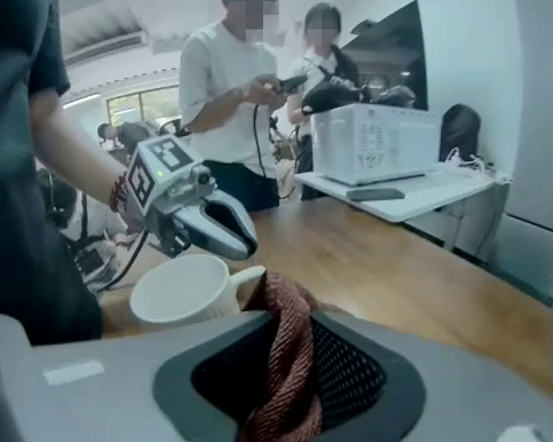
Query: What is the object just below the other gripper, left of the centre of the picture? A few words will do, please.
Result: A white mug
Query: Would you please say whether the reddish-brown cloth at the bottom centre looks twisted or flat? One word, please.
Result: Twisted
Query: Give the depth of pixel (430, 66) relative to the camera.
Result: about 97.5 cm
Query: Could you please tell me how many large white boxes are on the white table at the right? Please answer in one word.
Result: One
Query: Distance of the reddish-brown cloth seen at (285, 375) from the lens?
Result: about 8.2 cm
